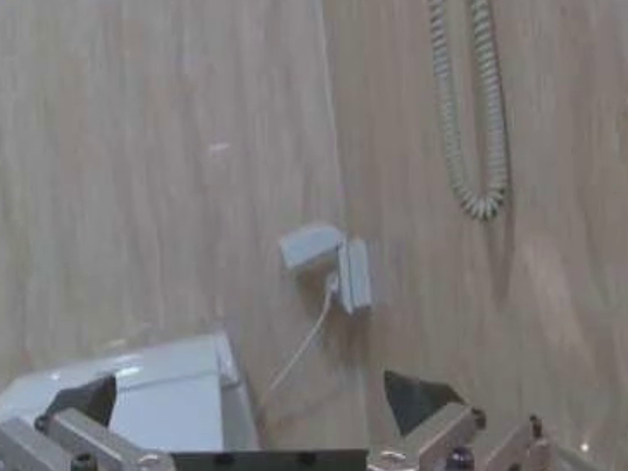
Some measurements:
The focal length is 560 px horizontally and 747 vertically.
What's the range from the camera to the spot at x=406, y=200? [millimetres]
Approx. 725 mm.
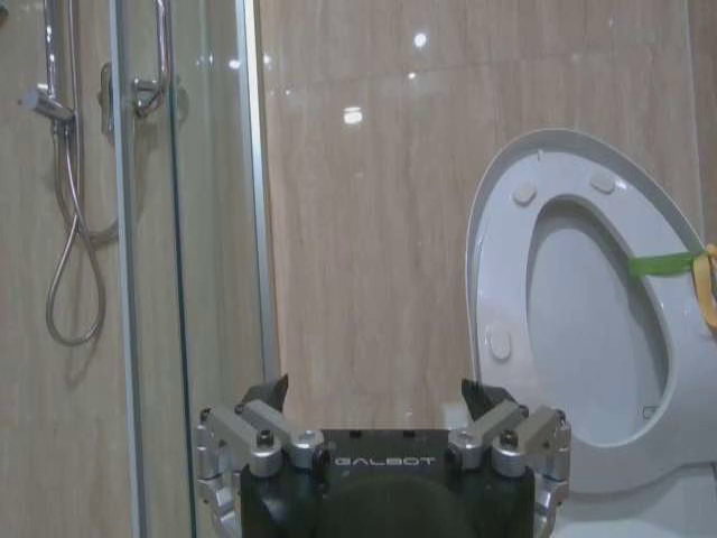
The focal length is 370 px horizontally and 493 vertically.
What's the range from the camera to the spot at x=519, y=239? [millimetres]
Approx. 600 mm.
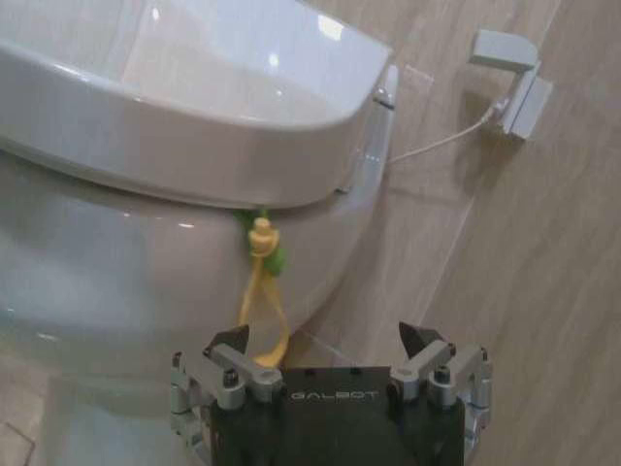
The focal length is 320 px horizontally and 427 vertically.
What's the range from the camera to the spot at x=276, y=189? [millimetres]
Approx. 245 mm.
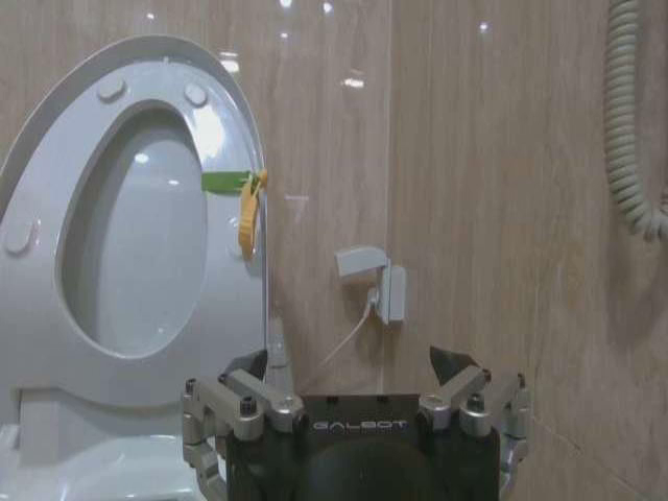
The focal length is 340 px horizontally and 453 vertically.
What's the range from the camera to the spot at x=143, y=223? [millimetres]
Approx. 542 mm.
